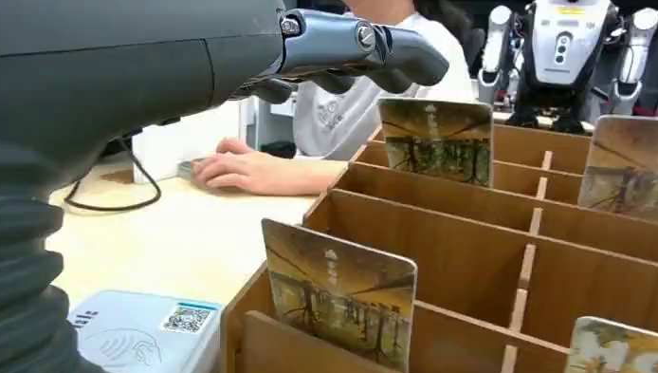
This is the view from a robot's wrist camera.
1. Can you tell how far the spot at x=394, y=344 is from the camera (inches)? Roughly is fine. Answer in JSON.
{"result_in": 5}
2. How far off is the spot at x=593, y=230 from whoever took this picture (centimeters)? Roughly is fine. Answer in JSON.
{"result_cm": 18}
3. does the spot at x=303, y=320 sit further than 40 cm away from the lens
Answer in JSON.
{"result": false}
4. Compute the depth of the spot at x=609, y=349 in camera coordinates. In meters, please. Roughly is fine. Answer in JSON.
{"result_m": 0.10}
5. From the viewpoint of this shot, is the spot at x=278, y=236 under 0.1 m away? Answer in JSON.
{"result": false}
